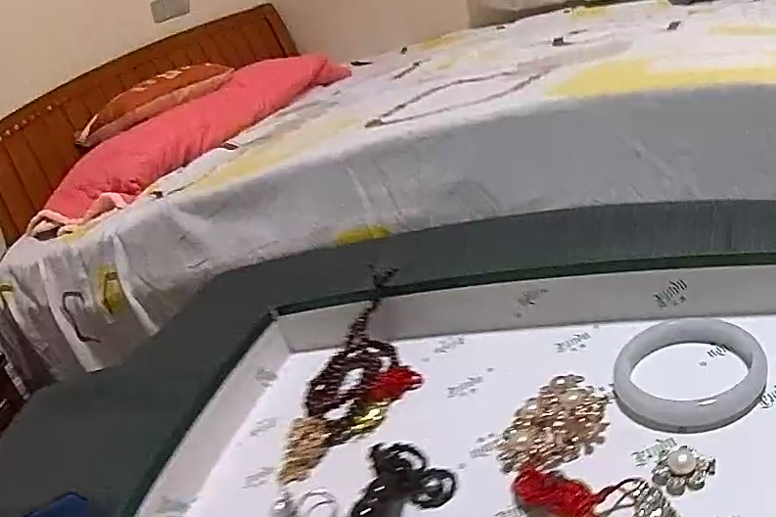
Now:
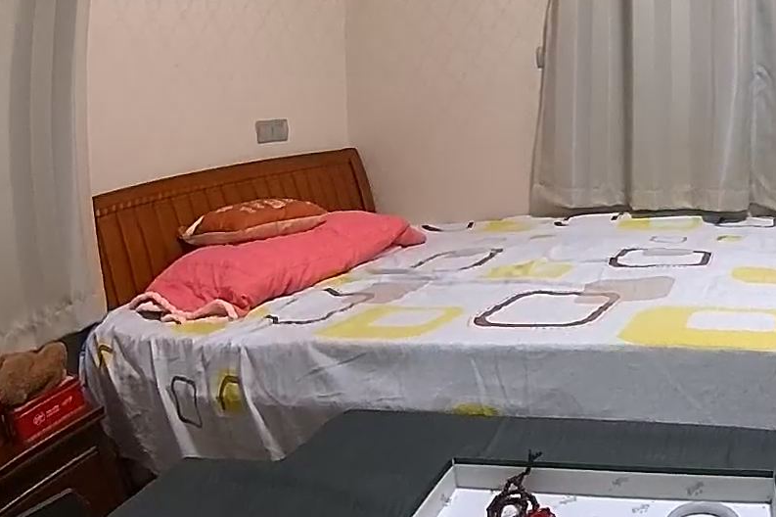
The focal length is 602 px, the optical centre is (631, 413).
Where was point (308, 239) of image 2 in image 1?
[209, 101]
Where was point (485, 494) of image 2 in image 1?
[324, 357]
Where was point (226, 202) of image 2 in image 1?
[123, 90]
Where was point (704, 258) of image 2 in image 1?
[671, 25]
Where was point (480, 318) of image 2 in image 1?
[375, 121]
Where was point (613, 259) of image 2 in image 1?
[557, 40]
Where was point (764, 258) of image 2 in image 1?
[748, 20]
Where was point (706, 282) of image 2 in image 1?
[674, 39]
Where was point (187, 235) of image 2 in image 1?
[82, 138]
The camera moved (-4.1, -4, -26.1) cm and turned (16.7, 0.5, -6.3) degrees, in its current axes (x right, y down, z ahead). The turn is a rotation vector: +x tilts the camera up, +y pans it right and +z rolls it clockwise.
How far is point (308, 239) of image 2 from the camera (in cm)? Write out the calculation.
Match in image 1: (209, 101)
Lens distortion: too large to triangulate
Depth by eye ~ 146.8 cm
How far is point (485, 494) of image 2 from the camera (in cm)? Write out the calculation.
Match in image 1: (324, 357)
Lens distortion: too large to triangulate
Depth by eye ~ 59.0 cm
